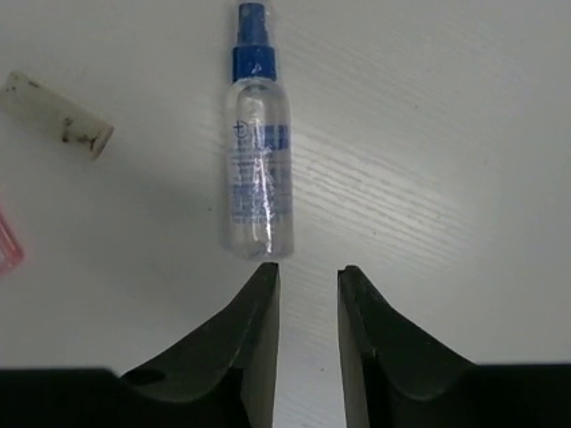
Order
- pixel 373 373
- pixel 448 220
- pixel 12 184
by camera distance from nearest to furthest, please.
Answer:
pixel 373 373, pixel 12 184, pixel 448 220

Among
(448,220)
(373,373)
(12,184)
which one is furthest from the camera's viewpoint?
(448,220)

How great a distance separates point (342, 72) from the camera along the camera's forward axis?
0.287 metres

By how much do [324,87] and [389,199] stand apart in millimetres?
72

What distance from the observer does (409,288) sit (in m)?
0.303

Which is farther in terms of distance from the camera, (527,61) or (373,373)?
(527,61)

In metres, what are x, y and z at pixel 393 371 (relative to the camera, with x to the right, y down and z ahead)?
(0.015, 0.022, 0.075)

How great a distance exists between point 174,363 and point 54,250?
226 millimetres

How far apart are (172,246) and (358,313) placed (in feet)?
0.636

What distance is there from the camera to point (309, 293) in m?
0.298

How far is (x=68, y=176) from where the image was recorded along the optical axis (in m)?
0.280

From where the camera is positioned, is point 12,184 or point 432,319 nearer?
point 12,184

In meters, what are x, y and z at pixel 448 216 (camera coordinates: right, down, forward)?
(0.094, 0.002, 0.301)

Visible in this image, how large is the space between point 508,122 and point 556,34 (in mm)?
59

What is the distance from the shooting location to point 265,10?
26.4 cm

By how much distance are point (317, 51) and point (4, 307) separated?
0.697 ft

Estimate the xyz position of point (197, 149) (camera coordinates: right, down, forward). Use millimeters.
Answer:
(-46, -35, 285)

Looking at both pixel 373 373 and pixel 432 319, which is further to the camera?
pixel 432 319

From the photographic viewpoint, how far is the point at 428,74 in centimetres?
29.2

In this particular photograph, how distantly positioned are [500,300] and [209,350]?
0.262m

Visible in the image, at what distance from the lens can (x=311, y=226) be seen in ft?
0.965

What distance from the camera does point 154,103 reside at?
0.281 metres

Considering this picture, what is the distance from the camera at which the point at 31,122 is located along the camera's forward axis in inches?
10.62
